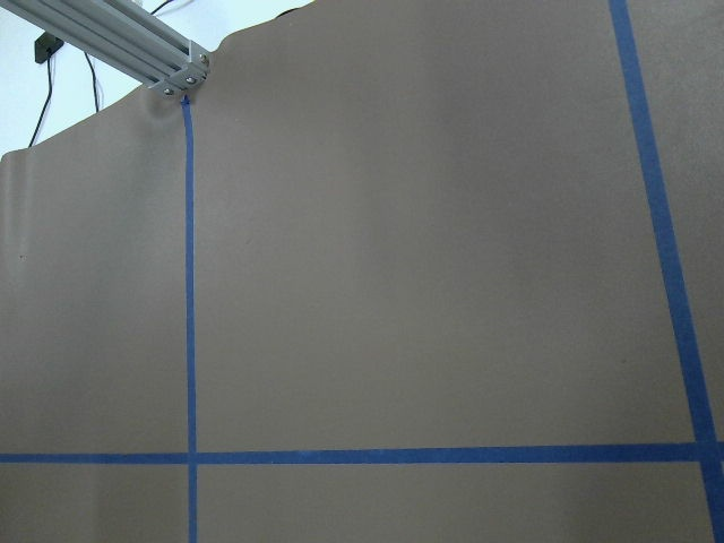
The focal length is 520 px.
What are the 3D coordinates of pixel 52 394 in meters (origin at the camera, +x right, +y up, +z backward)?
(-0.351, -0.141, -0.590)

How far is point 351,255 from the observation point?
417 mm

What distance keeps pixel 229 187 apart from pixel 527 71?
28.3 centimetres

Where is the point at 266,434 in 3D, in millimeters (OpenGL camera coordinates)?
(-79, -136, -431)

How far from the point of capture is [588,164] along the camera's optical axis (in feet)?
1.101

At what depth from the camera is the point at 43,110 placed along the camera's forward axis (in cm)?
91.5

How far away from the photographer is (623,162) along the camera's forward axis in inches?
12.81

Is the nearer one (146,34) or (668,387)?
(668,387)

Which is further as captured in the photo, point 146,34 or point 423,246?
point 146,34

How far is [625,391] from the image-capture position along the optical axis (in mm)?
305

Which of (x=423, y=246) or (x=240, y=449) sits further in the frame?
(x=240, y=449)

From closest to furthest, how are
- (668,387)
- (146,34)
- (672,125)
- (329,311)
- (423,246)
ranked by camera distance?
(668,387)
(672,125)
(423,246)
(329,311)
(146,34)

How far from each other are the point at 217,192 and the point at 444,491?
13.17 inches

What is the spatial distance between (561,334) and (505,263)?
5.9 centimetres

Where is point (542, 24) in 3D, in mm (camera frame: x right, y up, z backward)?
(126, 172, -366)

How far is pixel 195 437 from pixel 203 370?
0.060 metres

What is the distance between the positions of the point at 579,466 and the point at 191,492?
329 mm

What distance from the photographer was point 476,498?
33.8 cm

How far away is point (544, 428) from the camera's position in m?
0.324

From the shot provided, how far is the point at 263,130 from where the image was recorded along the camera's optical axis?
19.18 inches

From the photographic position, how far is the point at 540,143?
1.160 ft

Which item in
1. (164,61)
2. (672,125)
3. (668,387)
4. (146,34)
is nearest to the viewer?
(668,387)

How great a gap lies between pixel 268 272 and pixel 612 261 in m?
0.273
